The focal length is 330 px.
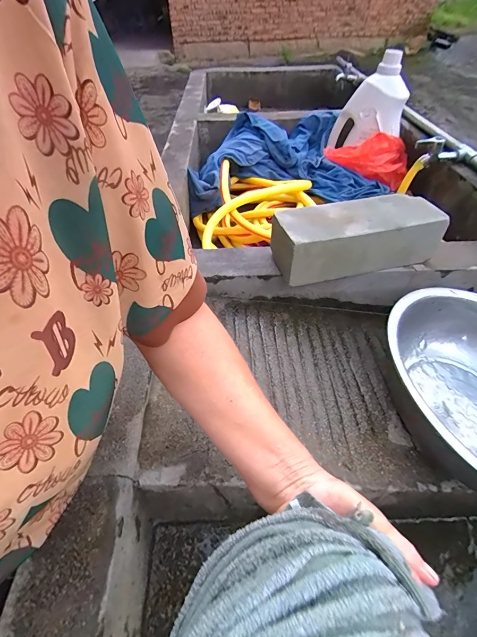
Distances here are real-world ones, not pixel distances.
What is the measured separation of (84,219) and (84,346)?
76 mm

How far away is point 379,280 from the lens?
0.538 metres

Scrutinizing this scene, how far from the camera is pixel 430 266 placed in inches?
20.84

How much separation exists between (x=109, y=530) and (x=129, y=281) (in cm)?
22.6

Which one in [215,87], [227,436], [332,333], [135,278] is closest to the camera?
[135,278]

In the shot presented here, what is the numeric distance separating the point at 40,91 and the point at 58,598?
345 mm

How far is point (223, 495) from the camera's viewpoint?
358mm

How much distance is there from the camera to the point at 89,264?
0.608 ft

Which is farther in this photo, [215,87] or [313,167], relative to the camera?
[215,87]

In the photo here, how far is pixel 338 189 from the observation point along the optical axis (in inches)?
39.01

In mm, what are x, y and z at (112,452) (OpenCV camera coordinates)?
(-130, 138, 335)

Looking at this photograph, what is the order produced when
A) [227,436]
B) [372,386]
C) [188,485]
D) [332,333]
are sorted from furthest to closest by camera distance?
[332,333] > [372,386] > [188,485] > [227,436]

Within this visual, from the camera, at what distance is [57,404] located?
0.184m

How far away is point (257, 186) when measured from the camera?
1005 mm

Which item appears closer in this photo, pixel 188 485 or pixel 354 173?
pixel 188 485

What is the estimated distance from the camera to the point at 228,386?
285 millimetres

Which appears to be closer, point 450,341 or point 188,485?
point 188,485

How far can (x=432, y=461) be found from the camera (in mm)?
396

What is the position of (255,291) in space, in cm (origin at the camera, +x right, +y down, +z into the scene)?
(2.9, -4.7, 55.6)

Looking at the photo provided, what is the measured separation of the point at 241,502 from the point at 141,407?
0.163m

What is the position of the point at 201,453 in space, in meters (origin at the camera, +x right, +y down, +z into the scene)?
(-0.041, 0.150, 0.361)

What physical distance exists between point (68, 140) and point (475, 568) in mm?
611

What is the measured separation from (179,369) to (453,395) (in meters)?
0.428
